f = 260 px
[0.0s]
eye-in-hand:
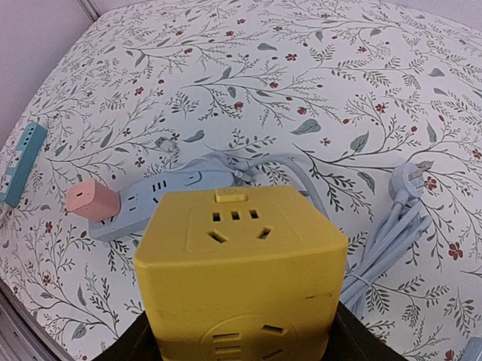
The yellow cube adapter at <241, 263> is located 0.047 m from the end effector's fingertips.
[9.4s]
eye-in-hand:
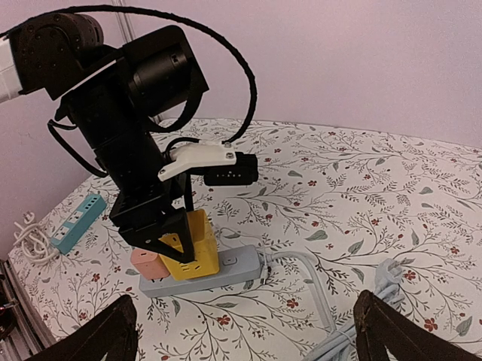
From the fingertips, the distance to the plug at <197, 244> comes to 0.186 m.
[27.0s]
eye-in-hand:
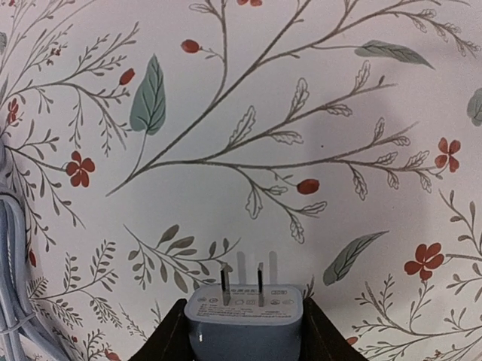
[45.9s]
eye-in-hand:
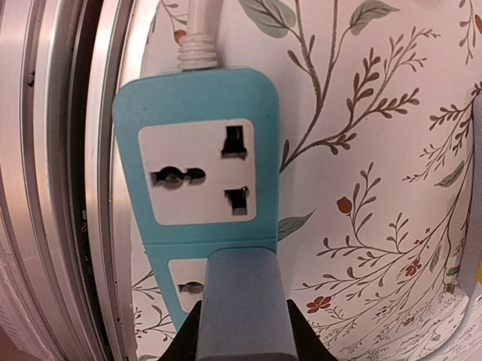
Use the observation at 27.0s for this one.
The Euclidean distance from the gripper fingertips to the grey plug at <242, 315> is 0.015 m.
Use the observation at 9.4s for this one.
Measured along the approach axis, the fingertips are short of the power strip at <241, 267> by 0.180 m.
